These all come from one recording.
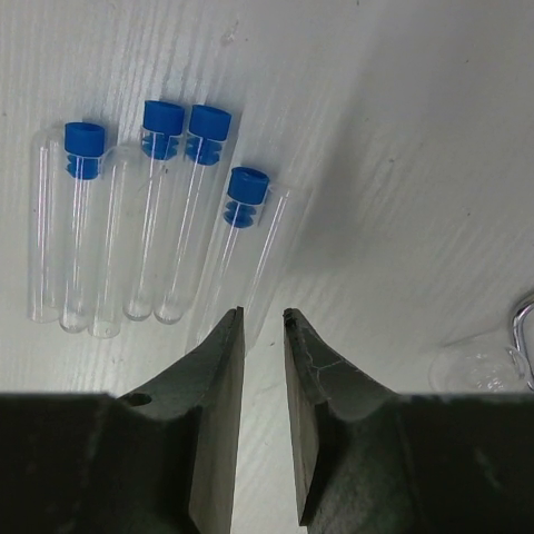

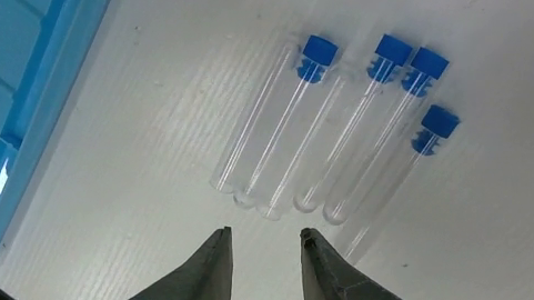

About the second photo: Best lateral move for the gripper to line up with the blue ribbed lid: right.
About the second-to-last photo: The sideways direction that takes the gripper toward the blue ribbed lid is left.
